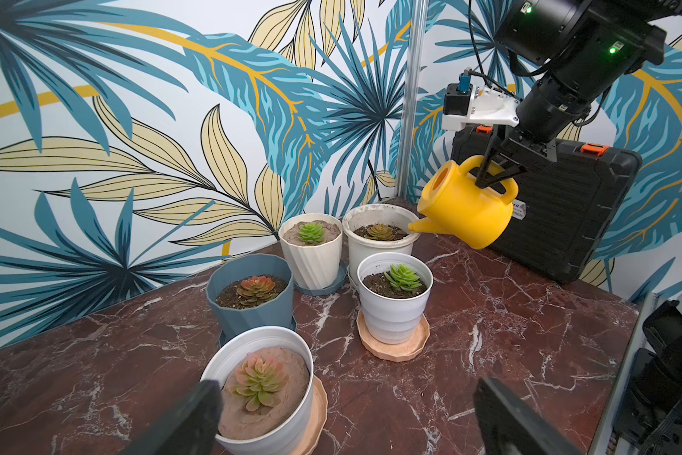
> does the gripper need to shift left to line up with the white pot at (391, 315)
no
> how far is the yellow watering can off the gripper centerline, left or right?
right: 185 millimetres
> Find the left/right offset of the brownish-green succulent at (261, 376) relative to the tips of the gripper.
left: 100 millimetres
> Please estimate how far the blue-grey faceted pot at (256, 264) lies ahead of the gripper tips along its pointing axis.
362 millimetres
> Sideways distance, fingertips to the blue-grey faceted pot at (256, 264)?
left: 170 millimetres
> Still short of the yellow watering can after the jaws advance 140 millimetres straight ahead?
yes
> What is the projected distance from the fingertips to the brownish-green succulent at (261, 376) along the approach direction?
147 millimetres
